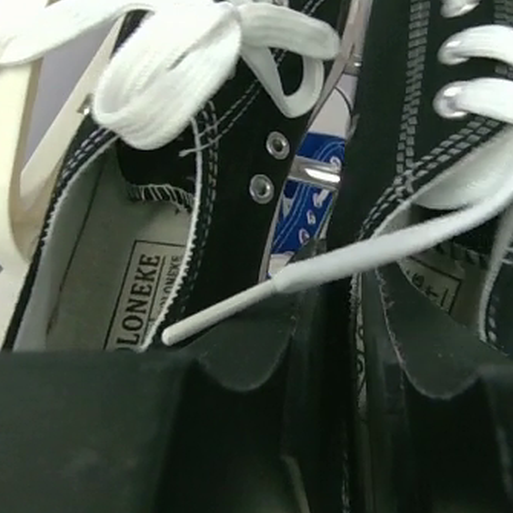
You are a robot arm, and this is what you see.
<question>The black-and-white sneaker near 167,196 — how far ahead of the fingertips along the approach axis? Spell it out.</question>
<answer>Three centimetres.</answer>
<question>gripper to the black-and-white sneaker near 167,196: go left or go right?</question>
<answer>Left.</answer>
